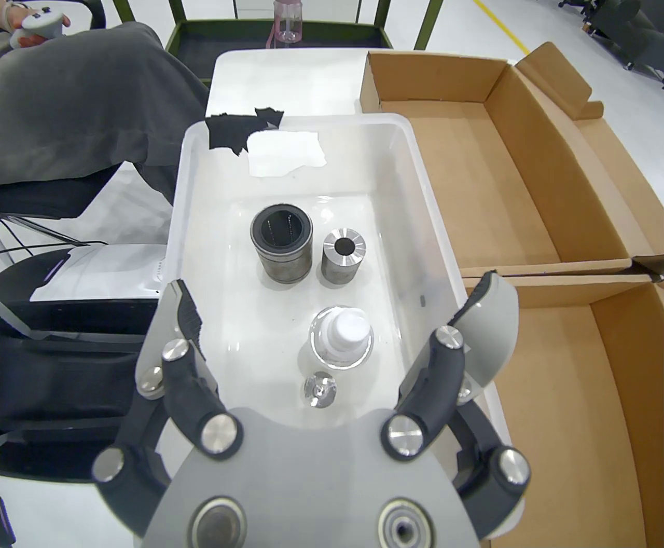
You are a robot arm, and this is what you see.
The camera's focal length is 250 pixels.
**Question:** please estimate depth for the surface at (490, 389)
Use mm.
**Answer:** 138 mm

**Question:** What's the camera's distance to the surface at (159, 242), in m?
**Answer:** 0.910 m

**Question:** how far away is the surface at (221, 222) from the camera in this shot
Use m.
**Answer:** 0.286 m

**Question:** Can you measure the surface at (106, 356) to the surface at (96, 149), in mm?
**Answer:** 404 mm

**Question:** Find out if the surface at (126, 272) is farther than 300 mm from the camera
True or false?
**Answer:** true

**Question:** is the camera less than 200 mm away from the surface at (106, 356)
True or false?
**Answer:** false

